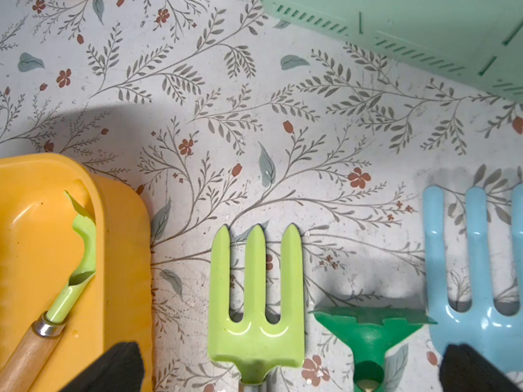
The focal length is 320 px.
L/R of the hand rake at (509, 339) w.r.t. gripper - right
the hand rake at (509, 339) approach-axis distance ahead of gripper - 0.07 m
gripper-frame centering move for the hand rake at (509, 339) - 0.13 m right, then 0.08 m down
